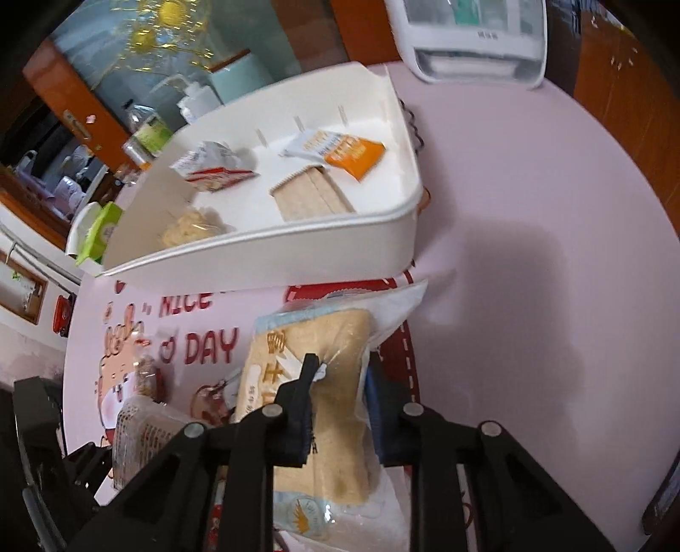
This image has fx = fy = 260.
The z-distance from the camera to the bread packet at <341, 410> is 11.5 cm.
The camera's distance to the white bin at <298, 254> comes out to 15.7 cm.
The camera's distance to the spot at <357, 151> comes out to 23.6 cm.
For the spot at <529, 348> versus the spot at <410, 74>, the deeper object is the spot at <410, 74>.
The camera sees the spot at <275, 446> at a depth of 7.0 cm.
From where the picture was taken, the spot at <239, 327> is about 21.6 cm away.
Straight-line distance, the white bin at <298, 254> to the spot at <331, 168>: 15.5 cm.
